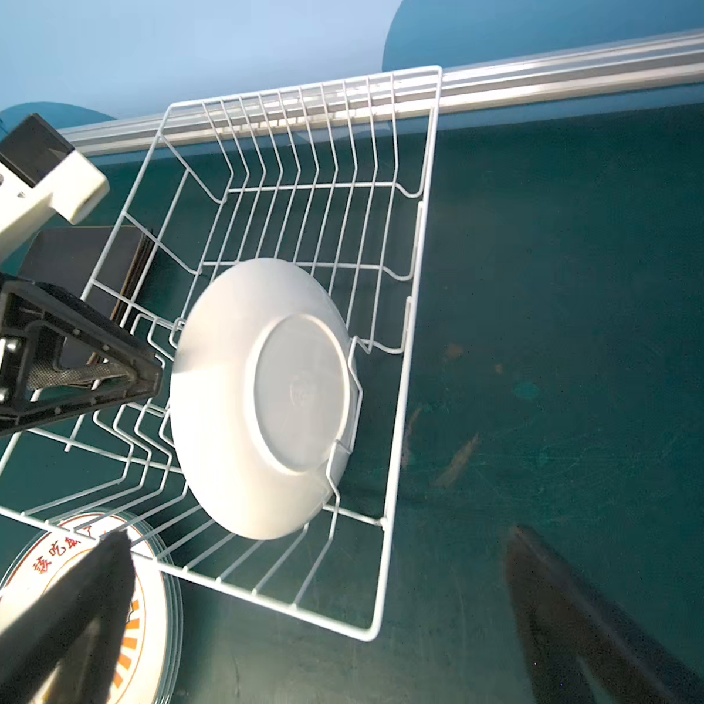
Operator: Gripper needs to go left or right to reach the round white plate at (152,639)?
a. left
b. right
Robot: a
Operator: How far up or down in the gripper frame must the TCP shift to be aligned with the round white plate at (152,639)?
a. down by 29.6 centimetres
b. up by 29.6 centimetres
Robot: a
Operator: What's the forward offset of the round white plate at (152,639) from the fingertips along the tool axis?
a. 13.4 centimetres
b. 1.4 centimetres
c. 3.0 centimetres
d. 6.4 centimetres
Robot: a
